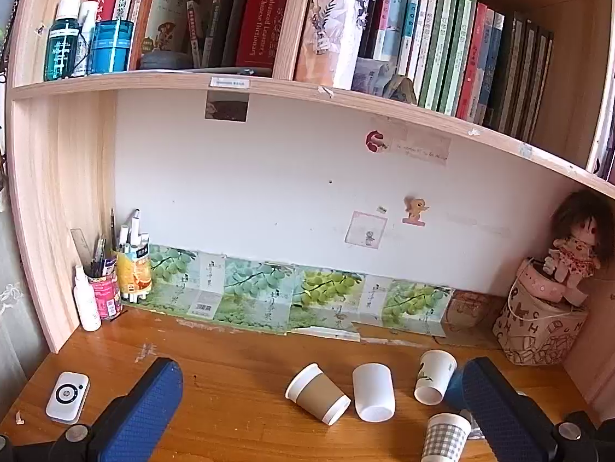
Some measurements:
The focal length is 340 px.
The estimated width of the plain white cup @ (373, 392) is seven centimetres.
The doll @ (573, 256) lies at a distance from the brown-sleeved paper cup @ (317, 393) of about sixty-two centimetres.
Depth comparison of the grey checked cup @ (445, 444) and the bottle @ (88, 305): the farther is the bottle.
